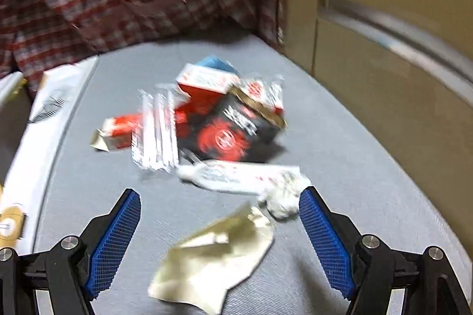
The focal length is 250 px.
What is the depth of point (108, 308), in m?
0.14
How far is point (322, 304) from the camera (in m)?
0.14
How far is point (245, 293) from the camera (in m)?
0.15
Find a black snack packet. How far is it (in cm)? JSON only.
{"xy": [238, 125], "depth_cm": 24.9}
